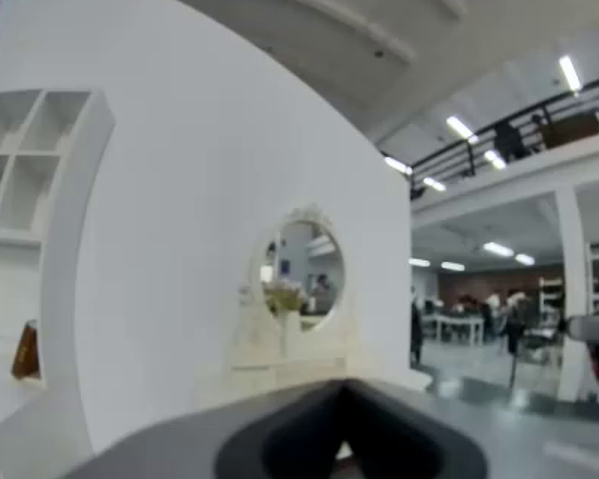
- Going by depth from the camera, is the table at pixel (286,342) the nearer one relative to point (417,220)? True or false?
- True.
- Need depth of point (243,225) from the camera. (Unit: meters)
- I'd say 1.092 m.
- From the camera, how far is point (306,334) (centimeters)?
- Looks like 105.9 cm.
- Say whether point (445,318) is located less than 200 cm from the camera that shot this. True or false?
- False.
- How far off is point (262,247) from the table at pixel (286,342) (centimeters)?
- About 44.5 cm apart.
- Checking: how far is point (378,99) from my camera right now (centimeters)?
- I'd estimate 506.8 cm.
